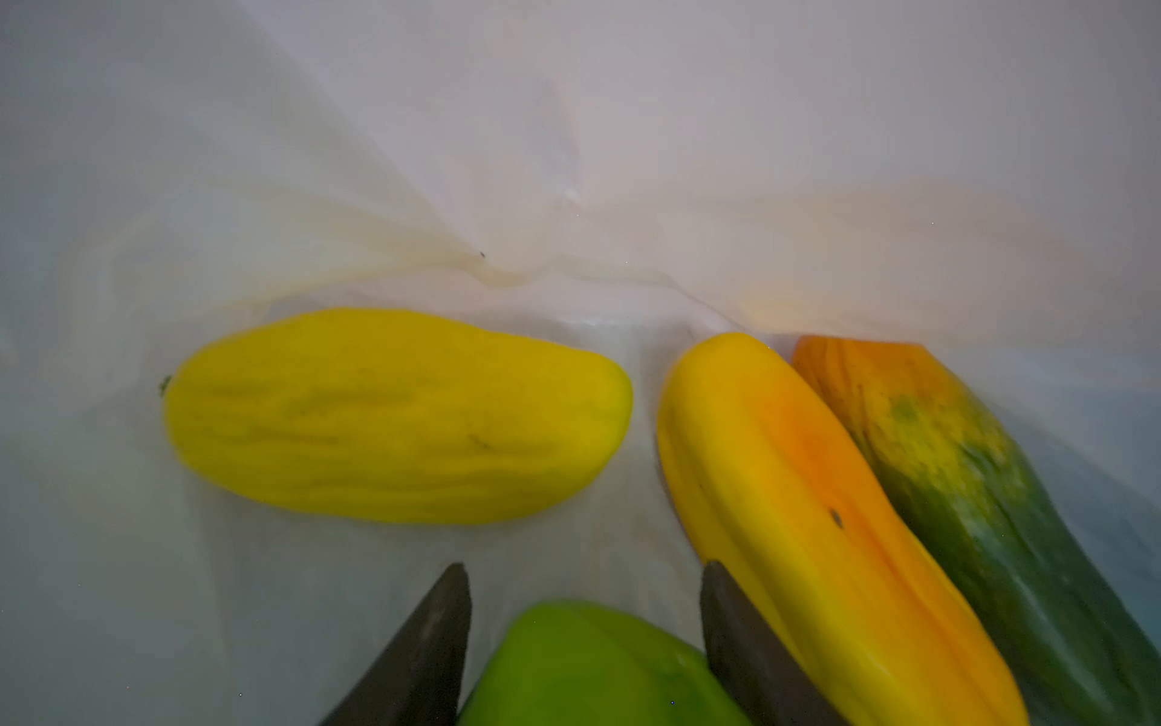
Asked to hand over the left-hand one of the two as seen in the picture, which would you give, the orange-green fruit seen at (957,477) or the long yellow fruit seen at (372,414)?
the long yellow fruit
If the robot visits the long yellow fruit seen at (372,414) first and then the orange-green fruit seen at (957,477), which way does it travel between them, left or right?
right
